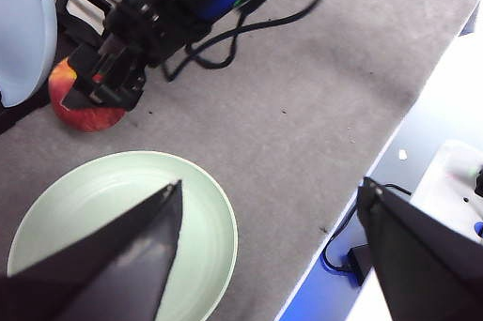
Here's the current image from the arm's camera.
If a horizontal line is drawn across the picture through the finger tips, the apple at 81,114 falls above it.
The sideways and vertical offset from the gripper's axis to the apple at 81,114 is 19.5 cm left and 9.0 cm down.
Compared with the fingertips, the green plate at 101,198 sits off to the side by 17.5 cm left.
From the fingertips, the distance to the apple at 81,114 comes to 36.4 cm.
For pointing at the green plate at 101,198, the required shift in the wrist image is down.
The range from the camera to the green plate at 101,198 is 44.0 cm.
